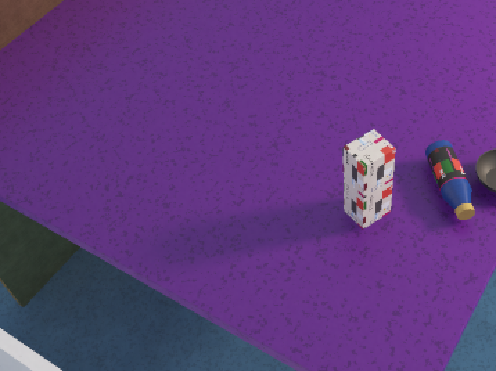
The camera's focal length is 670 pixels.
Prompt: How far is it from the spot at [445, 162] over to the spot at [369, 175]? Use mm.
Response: 191

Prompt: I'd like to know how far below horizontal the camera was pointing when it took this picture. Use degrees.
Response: 51

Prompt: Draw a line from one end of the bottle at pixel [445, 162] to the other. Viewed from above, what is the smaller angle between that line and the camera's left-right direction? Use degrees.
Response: 82

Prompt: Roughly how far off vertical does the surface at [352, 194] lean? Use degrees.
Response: 0

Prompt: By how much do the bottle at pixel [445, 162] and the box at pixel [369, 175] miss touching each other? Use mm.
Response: 89

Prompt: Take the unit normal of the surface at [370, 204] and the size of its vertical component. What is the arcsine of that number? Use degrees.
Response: 0

